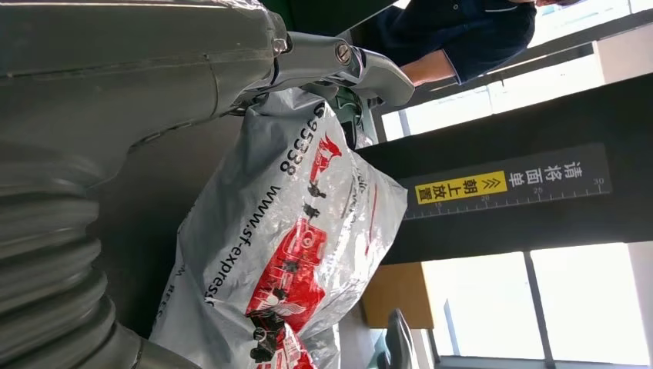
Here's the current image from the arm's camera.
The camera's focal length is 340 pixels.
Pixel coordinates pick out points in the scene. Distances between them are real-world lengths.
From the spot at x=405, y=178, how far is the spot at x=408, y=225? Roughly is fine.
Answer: approx. 5 cm
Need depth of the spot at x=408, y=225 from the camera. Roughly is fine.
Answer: approx. 37 cm
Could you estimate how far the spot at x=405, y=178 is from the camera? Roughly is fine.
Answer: approx. 36 cm
